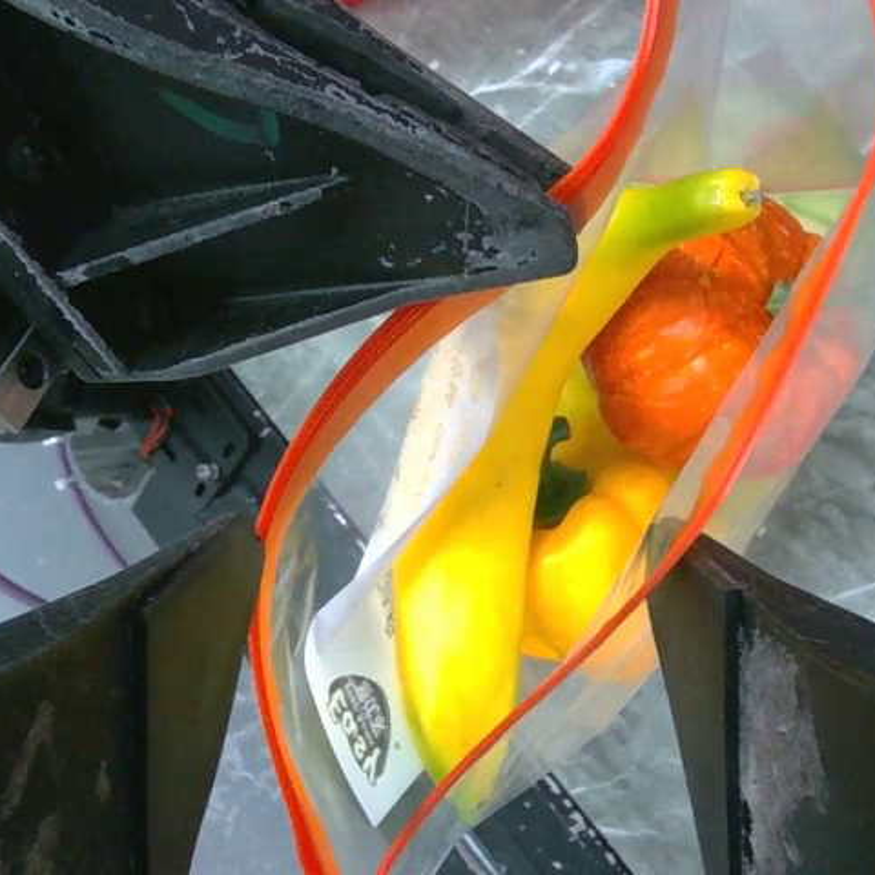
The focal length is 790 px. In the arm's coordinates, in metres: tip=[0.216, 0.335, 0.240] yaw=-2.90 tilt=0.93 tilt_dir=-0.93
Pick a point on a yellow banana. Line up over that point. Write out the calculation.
Yellow banana: at (462, 564)
Spot straight below the gripper: (577, 495)
Gap right in the picture ~ -0.017 m
Gap up in the picture ~ -0.014 m
Picture right, in the arm's axes = (cos(yaw), sin(yaw)) = (cos(-2.90), sin(-2.90)) = (-0.971, -0.239)
Picture up, in the arm's axes = (-sin(yaw), cos(yaw)) = (0.239, -0.971)
Move = gap right * picture right + gap up * picture up = -0.017 * (-0.971, -0.239) + (-0.014) * (0.239, -0.971) = (0.013, 0.018) m
Target = tip + move = (0.216, 0.335) + (0.013, 0.018) = (0.229, 0.353) m
Distance to move = sqrt(0.013**2 + 0.018**2) = 0.022 m
Lined up before moving (within 0.02 m)? 0.022 >= 0.02, so no
